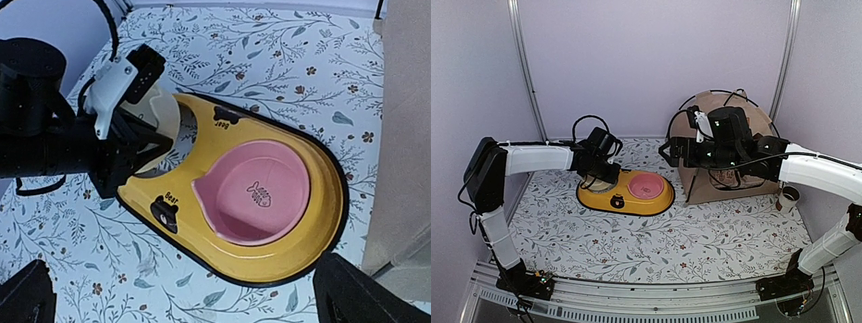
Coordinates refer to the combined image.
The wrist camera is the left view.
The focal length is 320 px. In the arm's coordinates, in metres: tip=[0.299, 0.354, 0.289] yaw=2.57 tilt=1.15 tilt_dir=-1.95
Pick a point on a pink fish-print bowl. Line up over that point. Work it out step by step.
Pink fish-print bowl: at (258, 195)
Going straight down, the gripper lands at: (290, 306)
Offset right in the image ≈ -0.017 m
Offset up in the image ≈ 0.137 m
Image right, in the arm's axes = (cos(yaw), sin(yaw)) = (cos(2.57), sin(2.57)) = (-0.841, 0.541)
Image up, in the arm's axes = (-sin(yaw), cos(yaw)) = (-0.541, -0.841)
Move = offset right * image right + offset up * image up = -0.017 * (-0.841, 0.541) + 0.137 * (-0.541, -0.841) = (-0.060, -0.124) m
Target = tip + move = (0.299, 0.354) + (-0.060, -0.124) = (0.239, 0.230) m
Distance to move = sqrt((-0.060)^2 + (-0.124)^2) = 0.138 m
Lined up before the move (within 0.02 m)? 0.138 >= 0.02, so no
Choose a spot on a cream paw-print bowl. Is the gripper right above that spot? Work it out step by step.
Cream paw-print bowl: at (163, 112)
Going straight down, the gripper lands at: (290, 306)
Offset right in the image ≈ -0.098 m
Offset up in the image ≈ 0.226 m
Image right, in the arm's axes = (cos(yaw), sin(yaw)) = (cos(2.57), sin(2.57)) = (-0.841, 0.541)
Image up, in the arm's axes = (-sin(yaw), cos(yaw)) = (-0.541, -0.841)
Move = offset right * image right + offset up * image up = -0.098 * (-0.841, 0.541) + 0.226 * (-0.541, -0.841) = (-0.040, -0.243) m
Target = tip + move = (0.299, 0.354) + (-0.040, -0.243) = (0.259, 0.111) m
Distance to move = sqrt((-0.040)^2 + (-0.243)^2) = 0.246 m
Lined up (within 0.02 m)? 0.246 >= 0.02, so no
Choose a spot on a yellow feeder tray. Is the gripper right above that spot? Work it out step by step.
Yellow feeder tray: at (203, 129)
Going straight down, the gripper lands at: (290, 306)
Offset right in the image ≈ -0.072 m
Offset up in the image ≈ 0.236 m
Image right, in the arm's axes = (cos(yaw), sin(yaw)) = (cos(2.57), sin(2.57)) = (-0.841, 0.541)
Image up, in the arm's axes = (-sin(yaw), cos(yaw)) = (-0.541, -0.841)
Move = offset right * image right + offset up * image up = -0.072 * (-0.841, 0.541) + 0.236 * (-0.541, -0.841) = (-0.067, -0.237) m
Target = tip + move = (0.299, 0.354) + (-0.067, -0.237) = (0.232, 0.117) m
Distance to move = sqrt((-0.067)^2 + (-0.237)^2) = 0.246 m
Lined up (within 0.02 m)? 0.246 >= 0.02, so no
